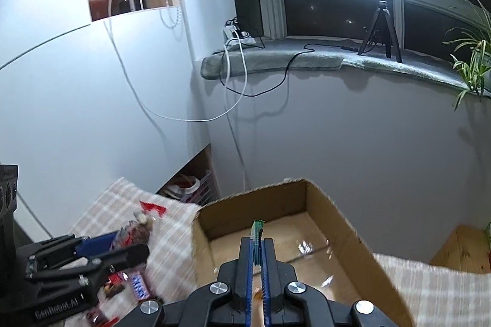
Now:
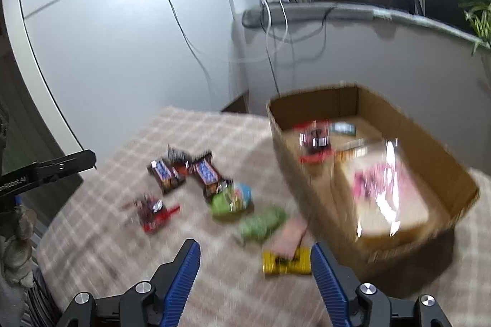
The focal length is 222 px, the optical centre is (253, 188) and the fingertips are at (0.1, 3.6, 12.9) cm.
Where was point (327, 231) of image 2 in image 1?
out of view
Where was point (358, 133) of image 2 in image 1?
[301, 239]
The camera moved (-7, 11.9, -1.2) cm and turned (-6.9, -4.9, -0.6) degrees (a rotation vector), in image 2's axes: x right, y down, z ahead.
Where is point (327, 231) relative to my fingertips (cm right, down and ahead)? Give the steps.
Match in image 1: out of view, so can't triangulate
Depth by eye ≈ 18.6 cm
Right of the camera ≈ 6.6 cm
Down from the camera ≈ 3.8 cm
Offset = (right, down, depth) − fingertips = (6.6, 3.8, 18.6) − (0.1, 3.6, 12.9) = (6.5, 0.2, 5.7) cm
Is that point where the fingertips would close? no
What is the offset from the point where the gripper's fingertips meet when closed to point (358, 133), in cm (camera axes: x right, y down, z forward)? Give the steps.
Match in image 1: (301, 239)
Lens distortion: too large to triangulate
Depth by eye ≈ 30.2 cm
Right of the camera ≈ 15.9 cm
Down from the camera ≈ -8.5 cm
Offset = (right, down, depth) − fingertips = (15.9, -8.5, 30.2) − (0.1, 3.6, 12.9) = (15.8, -12.1, 17.3) cm
Is that point where the fingertips would close? no
